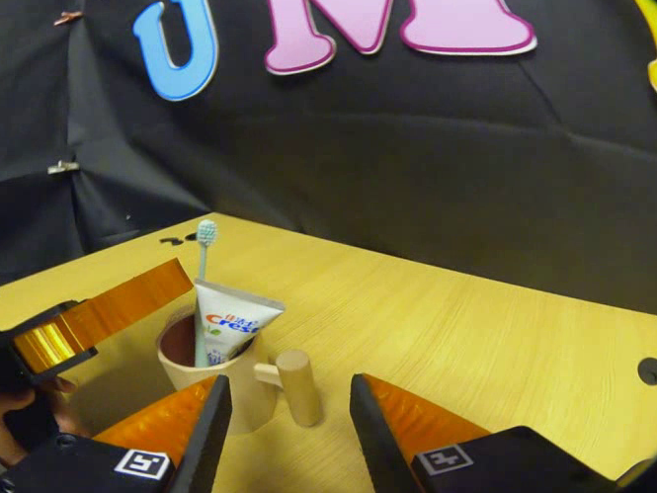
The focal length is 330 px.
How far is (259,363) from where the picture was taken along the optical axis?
0.21m

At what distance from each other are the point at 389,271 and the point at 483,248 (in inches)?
5.75

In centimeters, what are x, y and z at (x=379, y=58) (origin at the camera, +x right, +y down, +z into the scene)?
(7.2, -25.8, 32.3)

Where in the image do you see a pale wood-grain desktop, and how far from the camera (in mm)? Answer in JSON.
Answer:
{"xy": [471, 336], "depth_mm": 315}

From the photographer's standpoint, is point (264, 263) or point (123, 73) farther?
point (123, 73)

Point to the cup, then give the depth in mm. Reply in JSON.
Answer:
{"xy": [237, 375], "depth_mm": 193}

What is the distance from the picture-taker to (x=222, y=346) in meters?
0.19

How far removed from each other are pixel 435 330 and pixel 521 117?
0.28 meters

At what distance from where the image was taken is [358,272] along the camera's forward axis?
475 millimetres

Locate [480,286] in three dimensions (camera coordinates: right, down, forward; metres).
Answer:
(0.213, 0.063, 0.403)

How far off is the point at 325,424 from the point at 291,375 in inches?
3.53

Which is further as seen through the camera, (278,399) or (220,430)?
(278,399)

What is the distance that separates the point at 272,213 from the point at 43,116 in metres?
0.95

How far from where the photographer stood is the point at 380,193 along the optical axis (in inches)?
18.03

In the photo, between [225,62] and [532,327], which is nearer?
[532,327]

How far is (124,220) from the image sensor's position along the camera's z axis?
879 millimetres

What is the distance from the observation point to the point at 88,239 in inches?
34.60

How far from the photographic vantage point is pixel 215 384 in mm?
128

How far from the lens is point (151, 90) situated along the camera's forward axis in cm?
58.6
